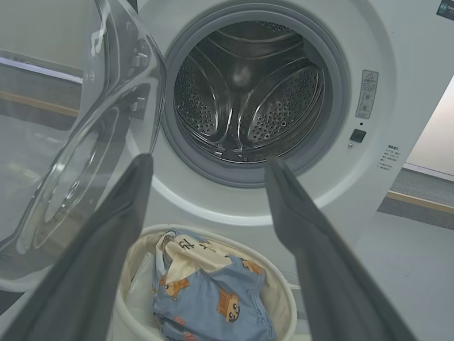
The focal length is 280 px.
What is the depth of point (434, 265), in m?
1.007
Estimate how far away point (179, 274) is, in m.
0.472
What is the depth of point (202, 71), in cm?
80.0
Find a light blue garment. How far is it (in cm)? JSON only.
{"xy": [210, 313], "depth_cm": 44.5}
